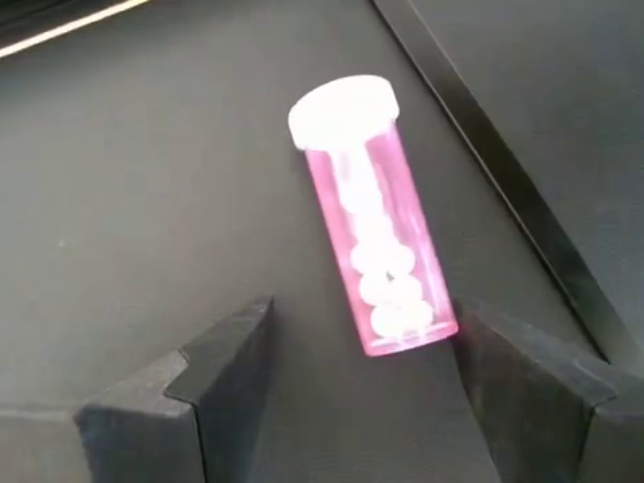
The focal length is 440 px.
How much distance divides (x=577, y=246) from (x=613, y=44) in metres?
0.071

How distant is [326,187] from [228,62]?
2.04 inches

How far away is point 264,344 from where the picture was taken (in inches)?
3.63

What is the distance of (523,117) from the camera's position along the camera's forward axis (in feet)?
0.427

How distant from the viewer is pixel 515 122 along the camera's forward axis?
12.9 cm

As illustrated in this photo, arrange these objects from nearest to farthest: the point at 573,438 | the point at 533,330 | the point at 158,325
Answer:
the point at 573,438 → the point at 533,330 → the point at 158,325

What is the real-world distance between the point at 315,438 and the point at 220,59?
0.106 m

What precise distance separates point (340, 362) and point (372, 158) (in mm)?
51

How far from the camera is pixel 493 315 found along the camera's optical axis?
0.090m

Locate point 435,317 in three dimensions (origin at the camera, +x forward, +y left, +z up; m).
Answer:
(0.098, -0.026, -0.017)

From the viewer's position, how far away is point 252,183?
118 mm

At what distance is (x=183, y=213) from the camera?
11.4 centimetres

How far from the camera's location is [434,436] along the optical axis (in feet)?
0.346

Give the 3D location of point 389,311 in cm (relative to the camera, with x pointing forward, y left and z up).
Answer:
(9.8, -1.5, -1.6)

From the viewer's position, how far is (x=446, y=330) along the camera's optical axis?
0.323 ft

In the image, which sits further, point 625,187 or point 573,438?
point 625,187

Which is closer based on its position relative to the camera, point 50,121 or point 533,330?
point 533,330
